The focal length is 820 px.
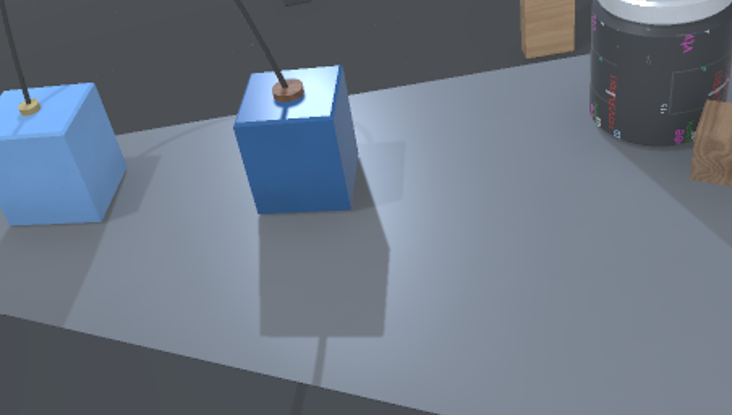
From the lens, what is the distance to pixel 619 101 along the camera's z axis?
1.784 feet

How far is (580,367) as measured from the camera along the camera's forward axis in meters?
0.440

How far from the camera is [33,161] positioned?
53.9 cm

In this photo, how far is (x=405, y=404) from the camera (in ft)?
1.424

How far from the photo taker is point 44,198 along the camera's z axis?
0.562 metres

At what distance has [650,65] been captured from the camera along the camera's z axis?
515mm

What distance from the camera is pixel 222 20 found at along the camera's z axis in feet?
7.778

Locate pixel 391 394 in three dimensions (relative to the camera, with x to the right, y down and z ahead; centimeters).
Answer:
(1.1, 9.6, 43.9)

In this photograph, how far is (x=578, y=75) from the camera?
632 millimetres

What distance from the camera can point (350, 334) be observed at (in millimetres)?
472

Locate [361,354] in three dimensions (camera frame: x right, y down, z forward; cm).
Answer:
(-0.4, 8.0, 46.1)
